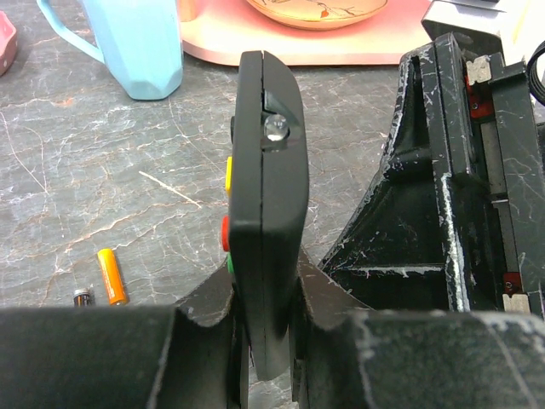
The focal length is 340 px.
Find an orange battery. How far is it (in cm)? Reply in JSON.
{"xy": [111, 275], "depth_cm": 22.5}
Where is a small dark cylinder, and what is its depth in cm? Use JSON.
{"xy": [83, 296], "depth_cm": 21.5}
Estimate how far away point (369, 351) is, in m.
0.03
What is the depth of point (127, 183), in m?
0.28
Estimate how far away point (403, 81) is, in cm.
11.6
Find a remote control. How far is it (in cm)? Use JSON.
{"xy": [266, 196], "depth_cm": 6.0}
